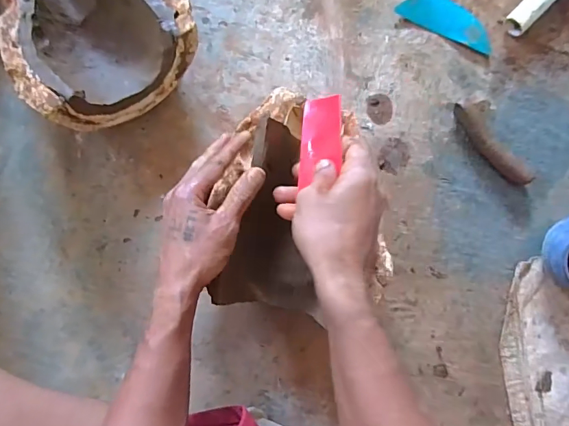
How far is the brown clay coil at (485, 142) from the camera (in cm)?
50.2
